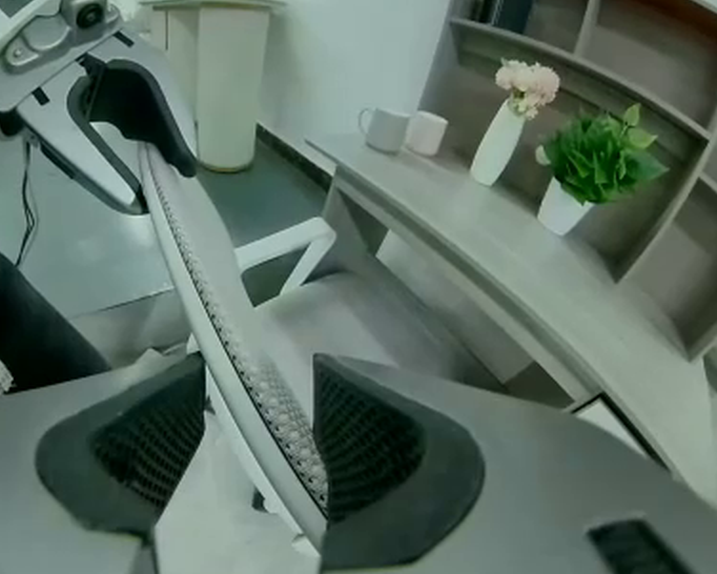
Q: Say which is nearer to the lens: point (269, 231) or point (159, 161).
A: Point (159, 161)
Q: Point (210, 123) or the backrest at (212, 290): which one is farther away from the camera?
A: Point (210, 123)
Q: What's the depth of point (437, 254) in this frame?
A: About 52.9 cm
Q: Depth to point (79, 239), please.
A: About 65.0 cm
Q: How far is point (441, 294) from me, looking through this camera?
A: About 98.9 cm
